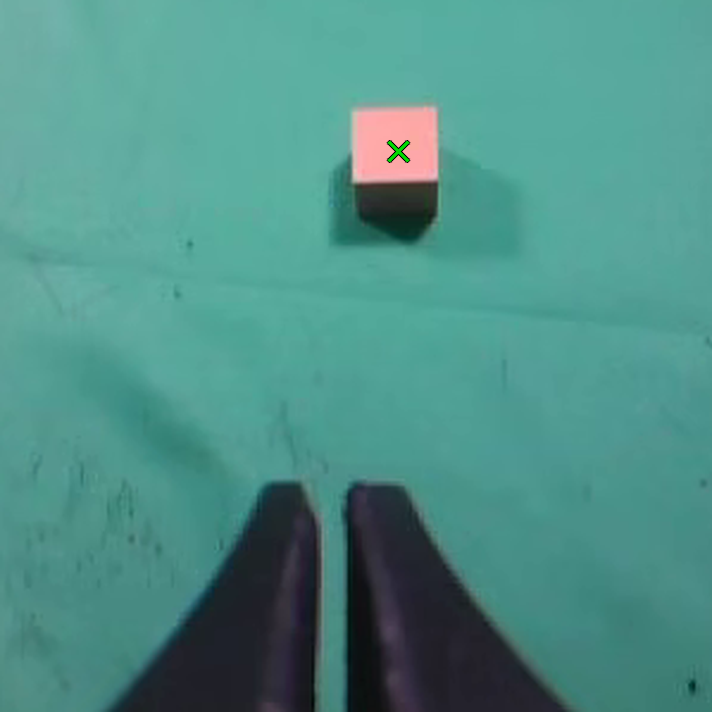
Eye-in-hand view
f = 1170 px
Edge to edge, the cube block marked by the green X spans 3.0 centimetres.
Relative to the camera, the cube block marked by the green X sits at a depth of 42.3 centimetres.
